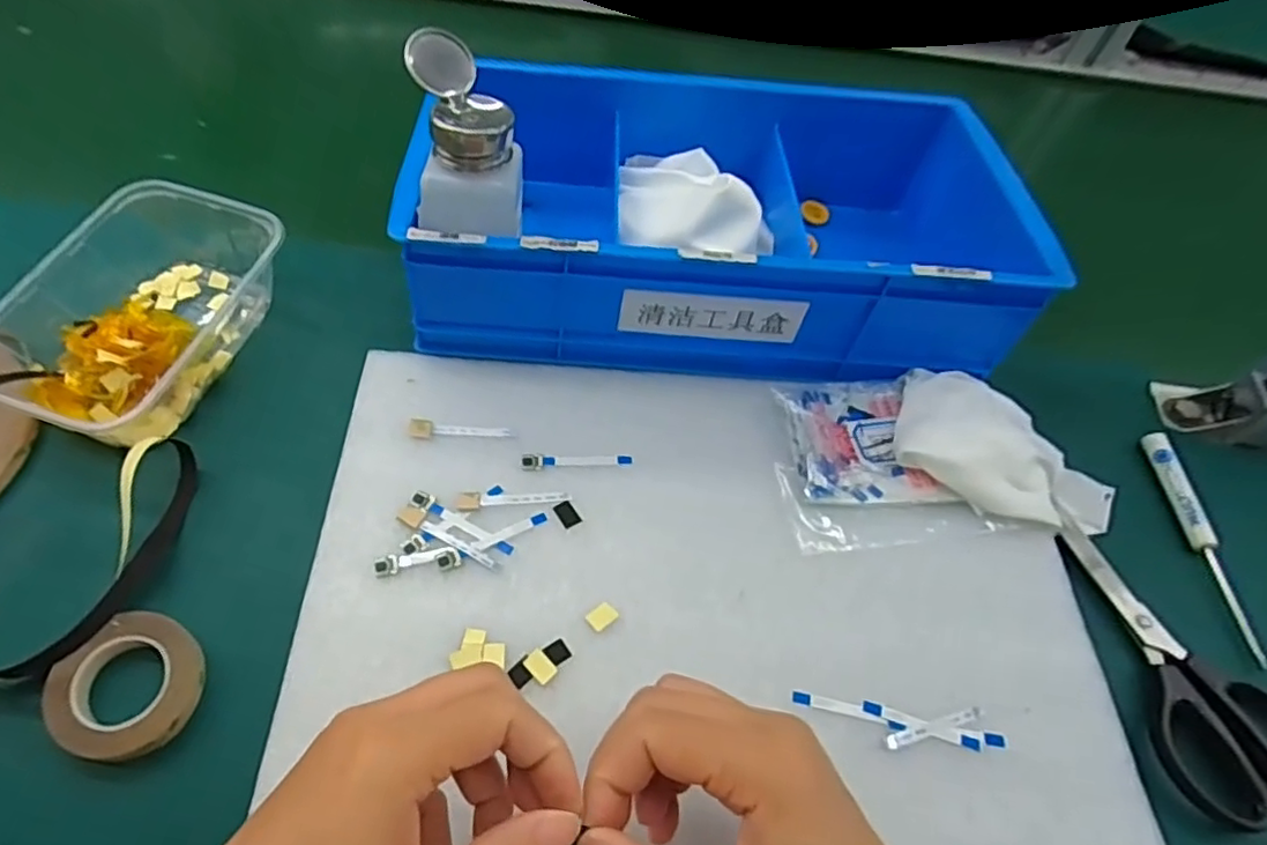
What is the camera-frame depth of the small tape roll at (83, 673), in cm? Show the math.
Opposite edges: (43, 686), (204, 686)
Real span across the view ≈ 7.3 cm
Span in the image = 204 - 43 = 161 px
Focal length ≈ 690 px
Distance from the camera = focal length · real span / span in the image = 690 · 7.3 / 161 = 31.3 cm
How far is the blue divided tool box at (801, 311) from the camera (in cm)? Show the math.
Opposite edges: (387, 212), (1073, 268)
Real span across the view ≈ 43.7 cm
Span in the image = √((1073 - 387)² + (268 - 212)²) = 688 px
Distance from the camera = focal length · real span / span in the image = 690 · 43.7 / 688 = 43.8 cm
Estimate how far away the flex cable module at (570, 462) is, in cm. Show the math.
Opposite edges: (521, 462), (633, 462)
Real span across the view ≈ 6.1 cm
Span in the image = 633 - 521 = 112 px
Distance from the camera = focal length · real span / span in the image = 690 · 6.1 / 112 = 37.6 cm
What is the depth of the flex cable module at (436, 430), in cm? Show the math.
Opposite edges: (407, 427), (513, 436)
Real span across the view ≈ 5.9 cm
Span in the image = √((513 - 407)² + (436 - 427)²) = 106 px
Distance from the camera = focal length · real span / span in the image = 690 · 5.9 / 106 = 38.4 cm
